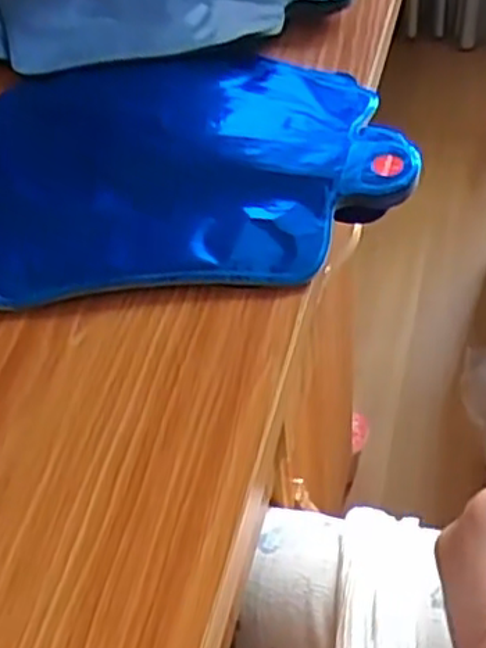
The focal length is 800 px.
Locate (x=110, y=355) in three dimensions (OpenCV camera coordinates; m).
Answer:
(-0.060, 0.015, 0.365)

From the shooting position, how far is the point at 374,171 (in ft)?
1.346

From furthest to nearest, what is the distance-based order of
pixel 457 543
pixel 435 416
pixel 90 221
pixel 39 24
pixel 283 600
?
1. pixel 435 416
2. pixel 39 24
3. pixel 283 600
4. pixel 90 221
5. pixel 457 543

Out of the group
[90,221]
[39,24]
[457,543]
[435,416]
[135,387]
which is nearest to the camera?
[457,543]

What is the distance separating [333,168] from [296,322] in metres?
0.097

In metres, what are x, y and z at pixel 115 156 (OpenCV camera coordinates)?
(-0.069, -0.091, 0.452)

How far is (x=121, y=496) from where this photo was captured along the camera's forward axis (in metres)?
0.314

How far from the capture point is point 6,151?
47.2 centimetres

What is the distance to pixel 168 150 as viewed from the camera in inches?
17.77

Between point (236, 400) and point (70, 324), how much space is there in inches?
3.71

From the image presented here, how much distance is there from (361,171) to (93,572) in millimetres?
239

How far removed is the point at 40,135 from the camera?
0.476 meters

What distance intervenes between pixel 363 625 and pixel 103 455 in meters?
0.205

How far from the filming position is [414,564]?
0.491 m

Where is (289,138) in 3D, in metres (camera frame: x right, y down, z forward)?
(0.026, -0.101, 0.447)

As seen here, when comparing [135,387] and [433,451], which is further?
[433,451]

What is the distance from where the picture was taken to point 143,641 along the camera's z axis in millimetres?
270

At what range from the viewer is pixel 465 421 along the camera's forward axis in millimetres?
1239

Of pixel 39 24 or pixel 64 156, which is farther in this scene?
pixel 39 24

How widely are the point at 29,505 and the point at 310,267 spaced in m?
0.169

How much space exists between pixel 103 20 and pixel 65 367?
0.945 feet

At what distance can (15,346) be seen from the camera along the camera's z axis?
1.233 feet

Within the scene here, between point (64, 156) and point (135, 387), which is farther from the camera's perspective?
point (64, 156)
